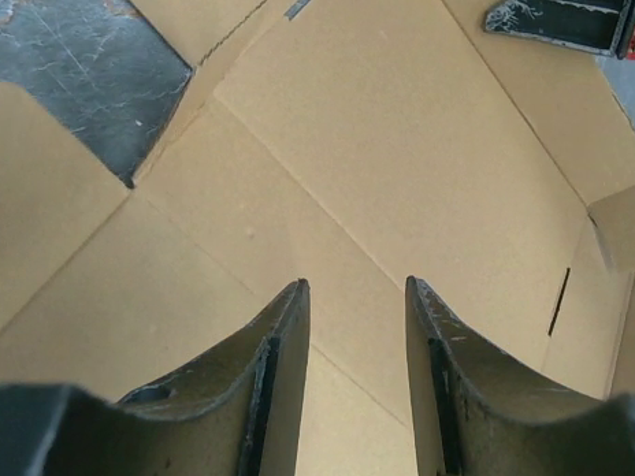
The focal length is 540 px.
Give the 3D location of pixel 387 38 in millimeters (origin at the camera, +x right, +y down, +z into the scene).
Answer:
(39, -111, 292)

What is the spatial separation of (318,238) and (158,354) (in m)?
0.086

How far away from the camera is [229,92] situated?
8.85 inches

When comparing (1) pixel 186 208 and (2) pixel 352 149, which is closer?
(1) pixel 186 208

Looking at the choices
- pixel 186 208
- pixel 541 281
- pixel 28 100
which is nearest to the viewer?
pixel 28 100

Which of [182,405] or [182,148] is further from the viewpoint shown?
[182,148]

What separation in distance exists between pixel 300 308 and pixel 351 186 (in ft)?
0.457

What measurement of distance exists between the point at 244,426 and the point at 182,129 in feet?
0.510

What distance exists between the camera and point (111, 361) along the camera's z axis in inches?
7.11

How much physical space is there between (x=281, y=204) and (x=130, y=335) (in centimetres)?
8.2

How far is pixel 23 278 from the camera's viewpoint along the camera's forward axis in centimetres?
16.7

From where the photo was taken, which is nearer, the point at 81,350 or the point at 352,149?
the point at 81,350

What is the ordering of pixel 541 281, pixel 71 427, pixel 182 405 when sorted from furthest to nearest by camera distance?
pixel 541 281
pixel 182 405
pixel 71 427

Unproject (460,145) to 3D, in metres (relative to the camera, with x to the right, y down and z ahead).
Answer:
(0.088, -0.057, 0.322)

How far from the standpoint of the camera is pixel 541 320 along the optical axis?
1.171 feet

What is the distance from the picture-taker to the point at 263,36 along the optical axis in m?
0.240

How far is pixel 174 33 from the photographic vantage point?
0.215 m

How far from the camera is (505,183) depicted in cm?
35.0

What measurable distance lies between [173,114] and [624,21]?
0.810 ft

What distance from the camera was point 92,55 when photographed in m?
0.194

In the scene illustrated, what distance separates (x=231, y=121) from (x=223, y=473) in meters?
0.178

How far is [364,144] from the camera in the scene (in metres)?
0.270

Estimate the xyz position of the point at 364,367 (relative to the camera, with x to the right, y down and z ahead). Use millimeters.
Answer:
(22, 60, 251)
